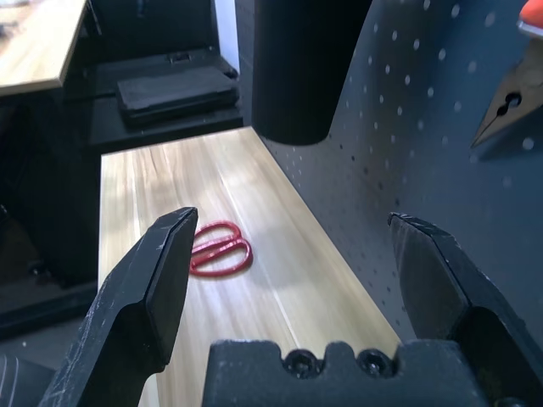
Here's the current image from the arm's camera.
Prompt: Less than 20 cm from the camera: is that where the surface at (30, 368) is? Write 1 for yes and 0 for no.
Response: 0

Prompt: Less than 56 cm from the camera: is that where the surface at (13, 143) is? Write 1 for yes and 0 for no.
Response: 0

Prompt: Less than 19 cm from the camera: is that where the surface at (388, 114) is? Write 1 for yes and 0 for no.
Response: 0

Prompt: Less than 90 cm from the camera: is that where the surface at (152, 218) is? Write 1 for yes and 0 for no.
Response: 1

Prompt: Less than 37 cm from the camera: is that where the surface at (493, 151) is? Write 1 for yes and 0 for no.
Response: 1

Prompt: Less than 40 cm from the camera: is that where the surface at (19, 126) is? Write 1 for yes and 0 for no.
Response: 0

